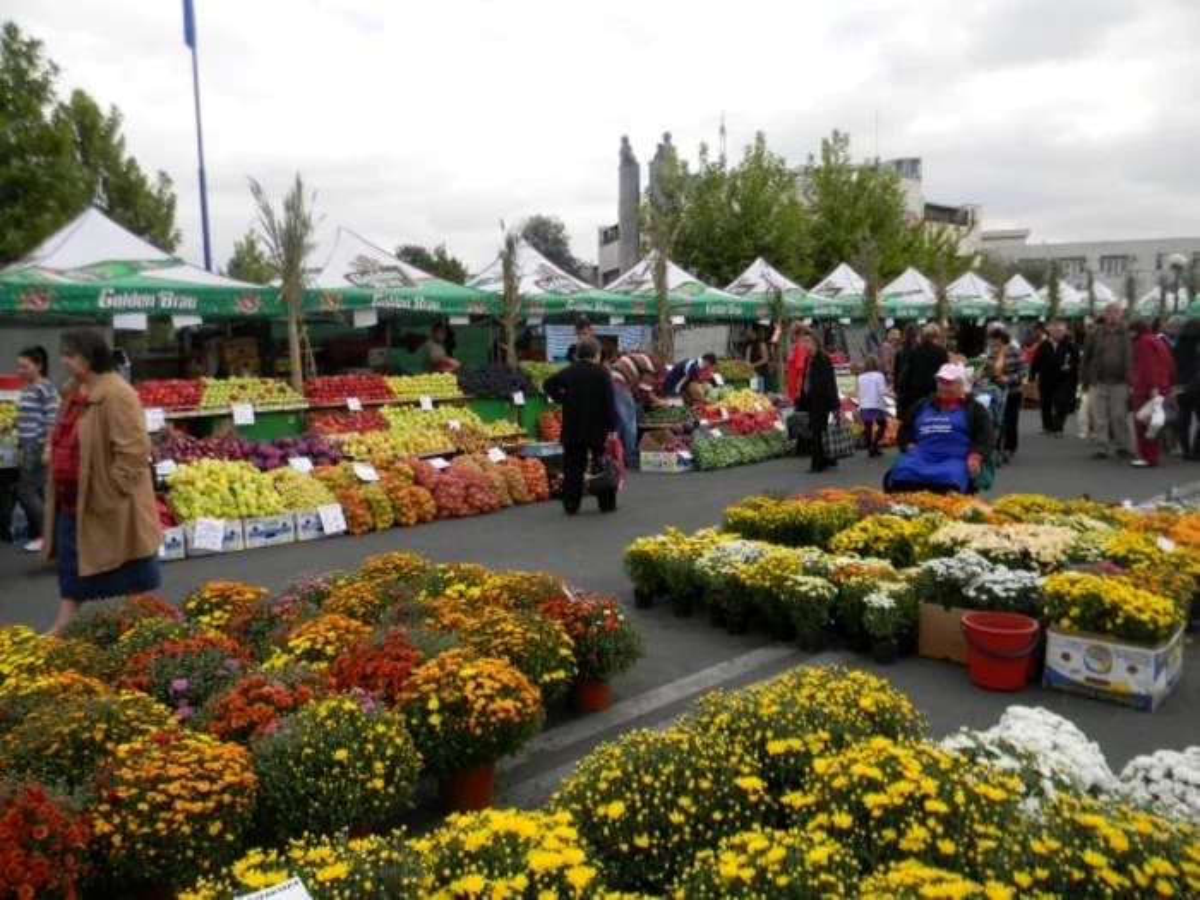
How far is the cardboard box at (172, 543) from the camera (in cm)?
905.5
